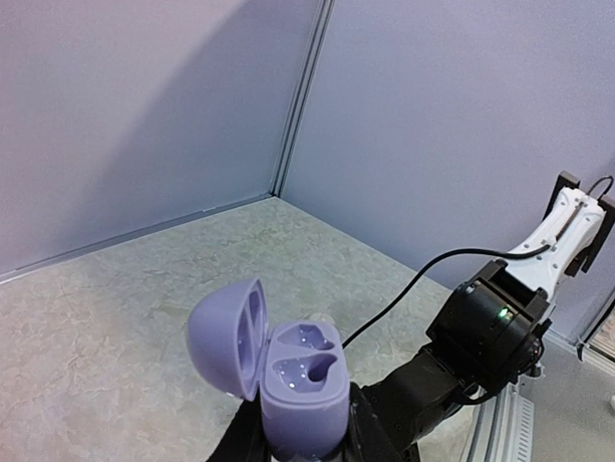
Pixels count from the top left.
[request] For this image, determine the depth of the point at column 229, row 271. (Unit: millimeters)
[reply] 642
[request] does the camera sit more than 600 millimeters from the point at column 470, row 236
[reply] yes
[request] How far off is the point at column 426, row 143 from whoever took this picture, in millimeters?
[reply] 811
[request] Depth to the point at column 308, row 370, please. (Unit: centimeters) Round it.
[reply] 8
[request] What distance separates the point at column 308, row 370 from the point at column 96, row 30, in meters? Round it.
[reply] 0.58
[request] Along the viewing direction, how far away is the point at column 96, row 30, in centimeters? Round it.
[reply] 41
